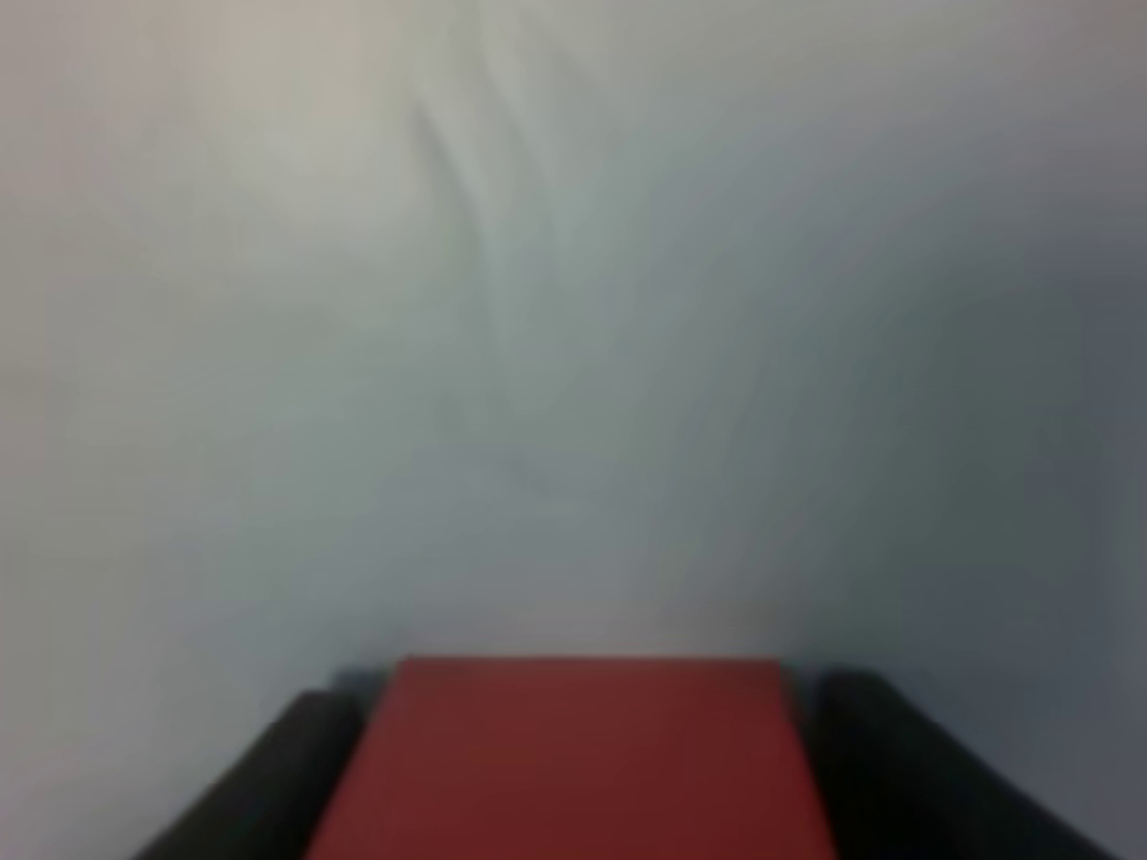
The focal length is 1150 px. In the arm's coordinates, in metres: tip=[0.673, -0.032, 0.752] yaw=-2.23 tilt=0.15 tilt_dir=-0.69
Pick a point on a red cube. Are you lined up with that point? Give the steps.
Red cube: pixel (574, 763)
Going straight down, the gripper lands at: (576, 750)
Offset right in the picture ≈ -0.001 m
Offset up in the picture ≈ 0.006 m
Picture right, in the arm's axes = (cos(yaw), sin(yaw)) = (cos(-2.23), sin(-2.23)) = (-0.612, -0.790)
Picture up, in the arm's axes = (-sin(yaw), cos(yaw)) = (0.790, -0.612)
Move = offset right × picture right + offset up × picture up = -0.001 × (-0.612, -0.790) + 0.006 × (0.790, -0.612) = (0.005, -0.003) m
Goal = tip + move = (0.673, -0.032) + (0.005, -0.003) = (0.678, -0.035) m
Length of the move = √(0.005² + (-0.003)²) = 0.006 m
Lined up (within 0.02 m)? 0.006 < 0.02, so yes
